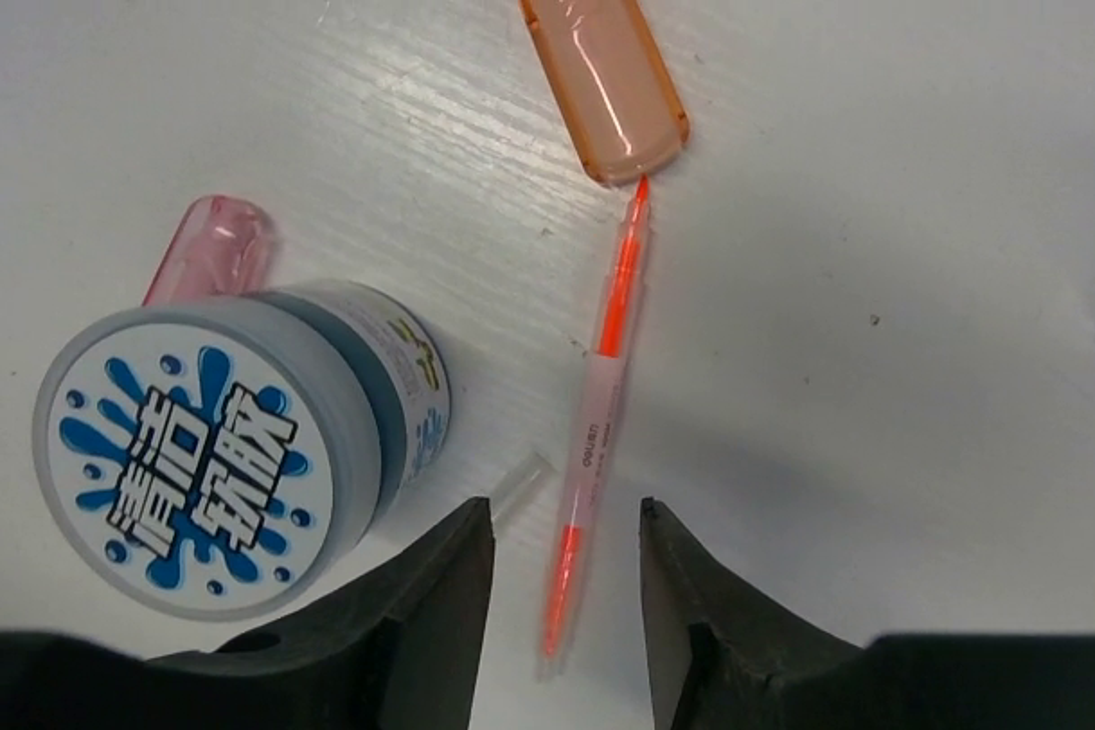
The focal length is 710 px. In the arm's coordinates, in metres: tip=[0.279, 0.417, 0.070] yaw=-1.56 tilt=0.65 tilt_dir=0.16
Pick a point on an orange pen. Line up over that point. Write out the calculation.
Orange pen: pixel (594, 436)
Where the gripper would land: (592, 455)
Gap right in the image ≈ 0.001 m
Gap up in the image ≈ 0.005 m
Image right, in the arm's axes = (cos(yaw), sin(yaw)) = (cos(-1.56), sin(-1.56)) = (0.011, -1.000)
Image up, in the arm's axes = (-sin(yaw), cos(yaw)) = (1.000, 0.011)
Move = gap right * image right + gap up * image up = 0.001 * (0.011, -1.000) + 0.005 * (1.000, 0.011) = (0.005, -0.001) m
New position = tip + move = (0.279, 0.417) + (0.005, -0.001) = (0.284, 0.416) m
Length of the move = sqrt(0.005^2 + (-0.001)^2) = 0.005 m
Already lined up (within 0.02 m)? 0.005 < 0.02, so yes
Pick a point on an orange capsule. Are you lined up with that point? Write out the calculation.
Orange capsule: pixel (608, 80)
Where the gripper would land: (592, 455)
Gap right in the image ≈ 0.006 m
Gap up in the image ≈ 0.093 m
Image right, in the arm's axes = (cos(yaw), sin(yaw)) = (cos(-1.56), sin(-1.56)) = (0.011, -1.000)
Image up, in the arm's axes = (-sin(yaw), cos(yaw)) = (1.000, 0.011)
Move = gap right * image right + gap up * image up = 0.006 * (0.011, -1.000) + 0.093 * (1.000, 0.011) = (0.093, -0.005) m
New position = tip + move = (0.279, 0.417) + (0.093, -0.005) = (0.372, 0.412) m
Length of the move = sqrt(0.093^2 + (-0.005)^2) = 0.093 m
Lined up (within 0.02 m)? 0.093 >= 0.02, so no
